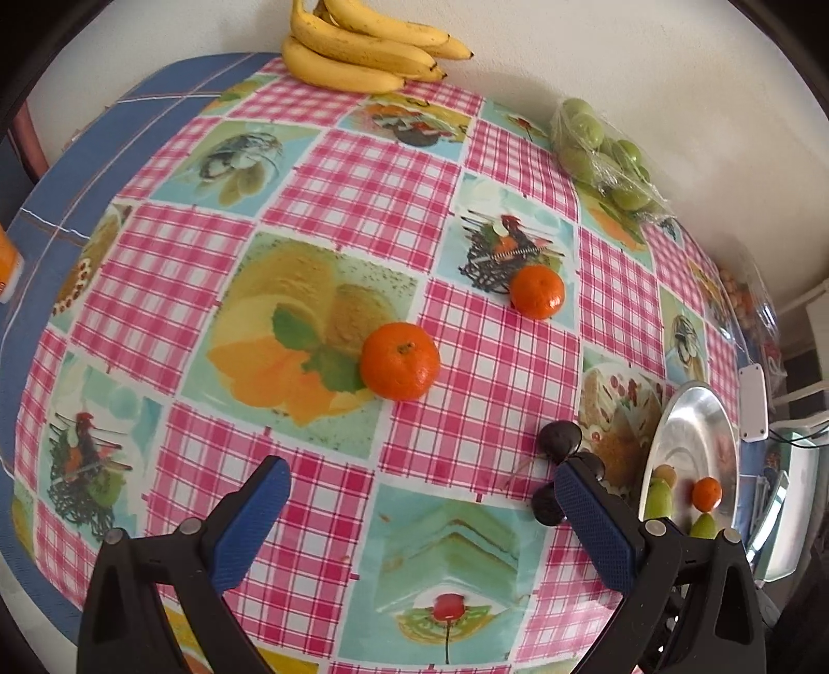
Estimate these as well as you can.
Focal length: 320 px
Q: If tape were laid horizontally from the left edge of the picture, which would it reach using less tape, the tangerine at pixel (x=398, y=359) or the dark cherry at pixel (x=557, y=440)?
A: the tangerine
Q: To drag the dark cherry at pixel (x=557, y=440) away from the tangerine at pixel (x=398, y=359), should I pull it leftward in the picture?
A: no
